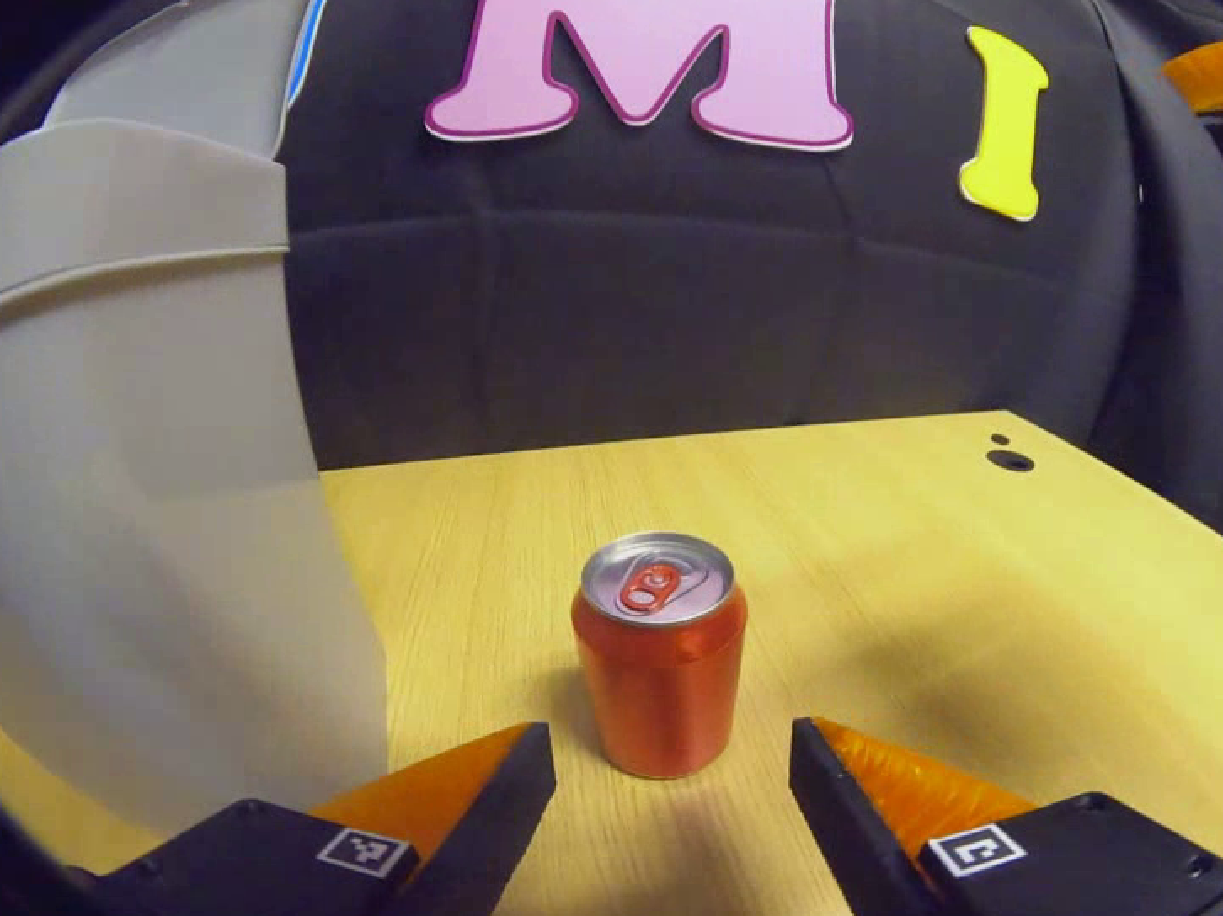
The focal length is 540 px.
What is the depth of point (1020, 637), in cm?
29.1
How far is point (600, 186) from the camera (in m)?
0.37
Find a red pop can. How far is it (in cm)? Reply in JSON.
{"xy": [659, 652], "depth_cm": 17.3}
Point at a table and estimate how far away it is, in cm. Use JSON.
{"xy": [945, 568], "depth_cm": 36.0}
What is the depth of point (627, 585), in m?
0.19
